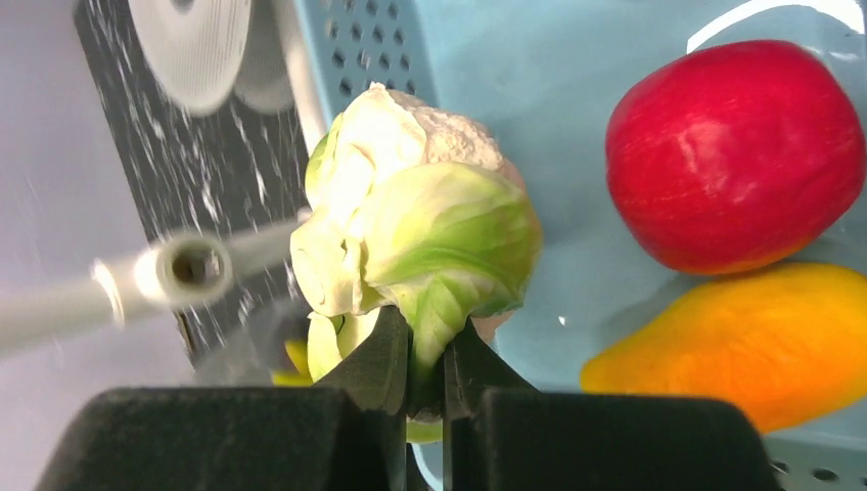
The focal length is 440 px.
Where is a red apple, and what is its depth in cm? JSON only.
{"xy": [730, 153], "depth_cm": 12.9}
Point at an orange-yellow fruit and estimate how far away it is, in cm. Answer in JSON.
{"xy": [736, 343], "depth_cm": 16.3}
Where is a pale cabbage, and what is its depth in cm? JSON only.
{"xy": [419, 220], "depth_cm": 11.9}
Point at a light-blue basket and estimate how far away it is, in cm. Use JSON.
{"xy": [532, 61], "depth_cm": 23.1}
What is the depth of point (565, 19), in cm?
21.4
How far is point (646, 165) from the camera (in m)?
0.148
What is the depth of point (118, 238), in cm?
69.8
